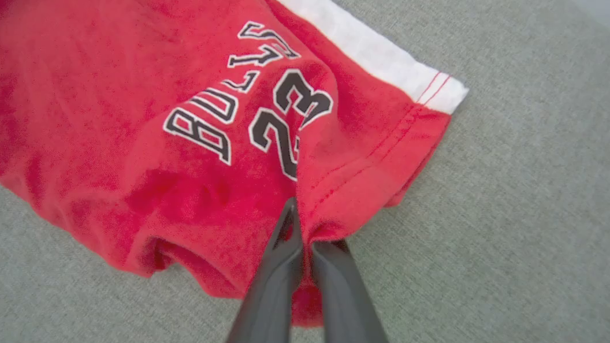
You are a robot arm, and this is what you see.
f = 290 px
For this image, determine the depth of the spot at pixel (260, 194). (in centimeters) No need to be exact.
The spot at pixel (260, 194) sits about 13 cm away.
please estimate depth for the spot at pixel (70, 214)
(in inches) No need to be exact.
The spot at pixel (70, 214) sits about 5 in away.
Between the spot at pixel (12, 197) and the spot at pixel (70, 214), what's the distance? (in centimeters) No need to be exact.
Around 4 cm.
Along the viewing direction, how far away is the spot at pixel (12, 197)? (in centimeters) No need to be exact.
It's about 15 cm away.
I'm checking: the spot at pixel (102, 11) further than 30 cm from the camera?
No.
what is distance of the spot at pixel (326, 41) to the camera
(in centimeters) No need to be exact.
I'd say 16 cm.
